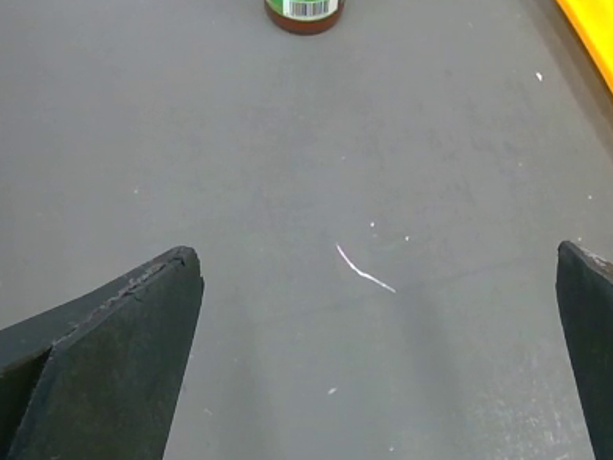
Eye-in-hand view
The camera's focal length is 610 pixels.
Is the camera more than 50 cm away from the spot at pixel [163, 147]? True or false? false
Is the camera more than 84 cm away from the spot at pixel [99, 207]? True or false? false
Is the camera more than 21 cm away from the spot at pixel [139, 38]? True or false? true
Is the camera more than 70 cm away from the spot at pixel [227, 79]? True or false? false
